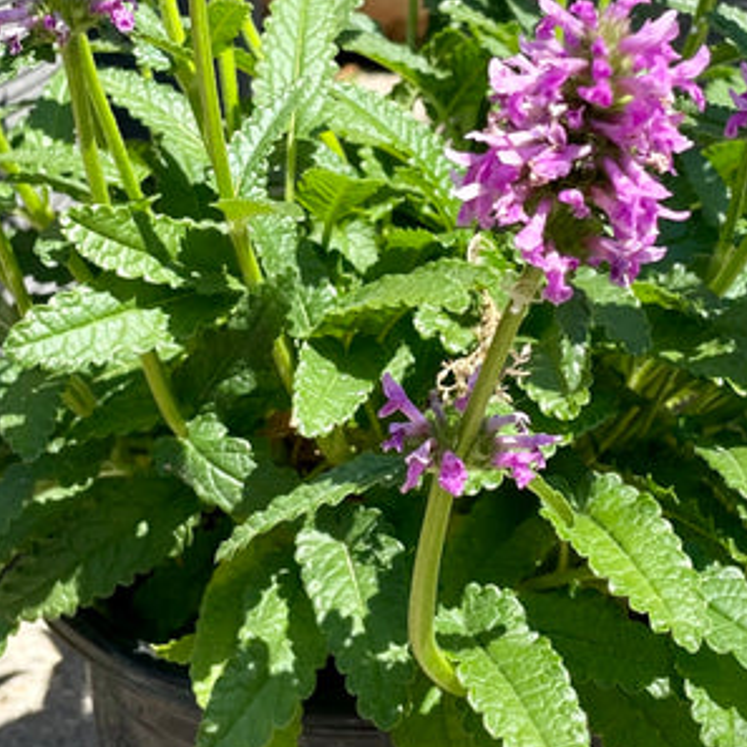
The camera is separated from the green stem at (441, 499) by 31.7 inches.
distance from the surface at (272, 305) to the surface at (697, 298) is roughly 5.9 inches
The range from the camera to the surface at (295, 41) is 39.3 inches.
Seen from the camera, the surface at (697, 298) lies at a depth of 37.8 inches.
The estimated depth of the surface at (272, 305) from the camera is 36.9 inches.
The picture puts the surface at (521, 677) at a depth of 34.8 inches.
